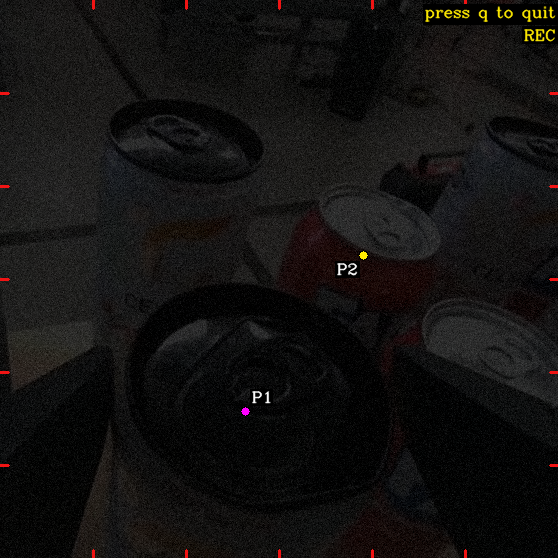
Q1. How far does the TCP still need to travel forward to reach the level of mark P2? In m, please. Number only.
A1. 0.098

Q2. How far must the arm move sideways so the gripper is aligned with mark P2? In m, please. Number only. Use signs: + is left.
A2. -0.051

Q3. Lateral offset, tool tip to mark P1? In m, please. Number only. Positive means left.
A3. 0.004

